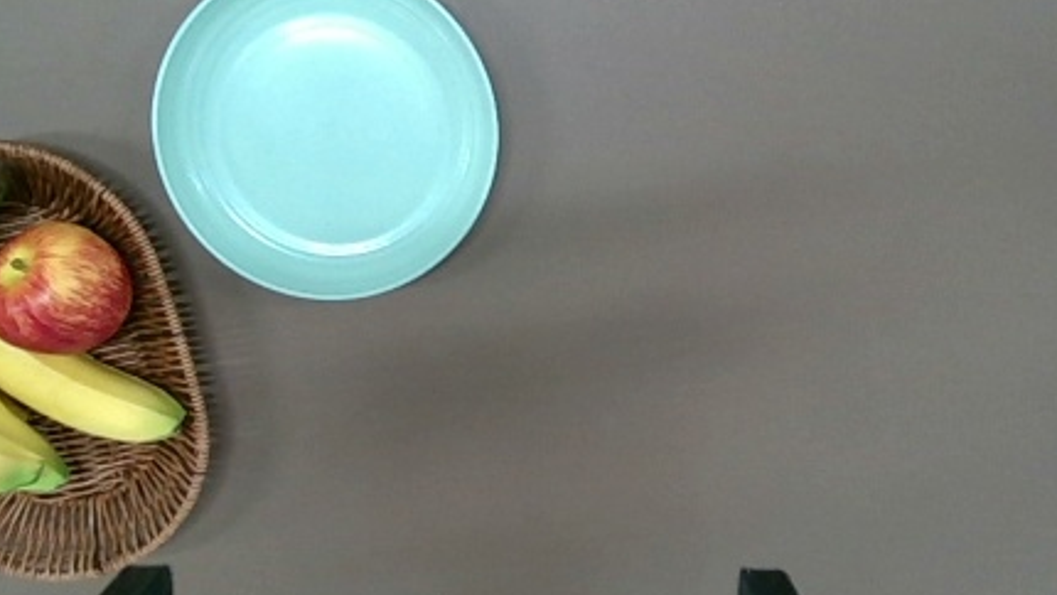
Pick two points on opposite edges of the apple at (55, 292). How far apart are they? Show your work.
True size ≈ 7.2 cm
Edges: (55, 222), (55, 352)
Size in the image = 352 − 222 = 130 px
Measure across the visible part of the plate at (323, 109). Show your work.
True size ≈ 19.8 cm
Edges: (153, 127), (497, 127)
Size in the image = 497 − 153 = 344 px
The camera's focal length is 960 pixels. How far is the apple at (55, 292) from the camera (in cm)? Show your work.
Depth = focal length × true size / size in the image = 960 × 7.2 / 130 = 53.2 cm
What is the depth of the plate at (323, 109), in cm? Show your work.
Depth = focal length × true size / size in the image = 960 × 19.8 / 344 = 55.3 cm
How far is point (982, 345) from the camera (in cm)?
60.8
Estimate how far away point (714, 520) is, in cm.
63.0
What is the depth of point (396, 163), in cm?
57.2
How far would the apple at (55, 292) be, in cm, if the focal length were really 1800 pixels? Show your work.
Depth = focal length × true size / size in the image = 1800 × 7.2 / 130 = 99.7 cm
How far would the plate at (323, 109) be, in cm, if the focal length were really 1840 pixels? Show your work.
Depth = focal length × true size / size in the image = 1840 × 19.8 / 344 = 105.9 cm
